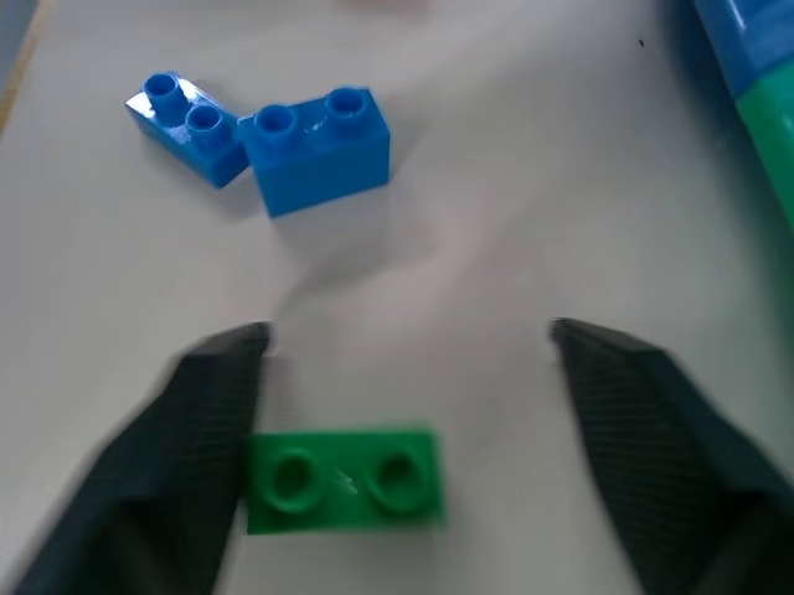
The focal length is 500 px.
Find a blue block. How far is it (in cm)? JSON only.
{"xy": [171, 110], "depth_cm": 12.4}
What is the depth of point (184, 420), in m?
0.065
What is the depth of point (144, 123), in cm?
13.1
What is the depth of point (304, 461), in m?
0.081
